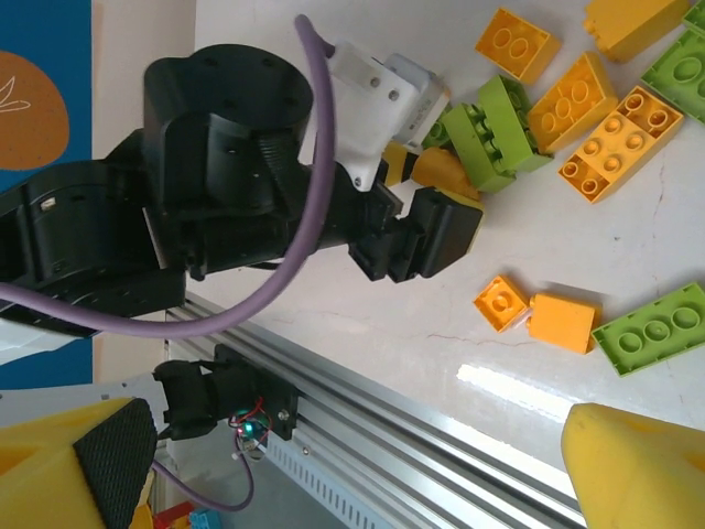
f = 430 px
<question>If an object sitting exactly at the photo's centre swapped places with the green brick at column 666, row 327, which way would that object move, left or right? Answer in JSON.</question>
<answer>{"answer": "right"}</answer>
<question>Which is horizontally closer to the right edge of the image, the lime green lego at column 466, row 123 or the green brick at column 666, row 327? Answer in JSON.</question>
<answer>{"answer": "the green brick"}</answer>
<question>If a horizontal line swept up the image from its bottom edge, which would it touch first, the green brick at column 666, row 327 or the lime green lego at column 466, row 123? Answer in JSON.</question>
<answer>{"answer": "the green brick"}</answer>
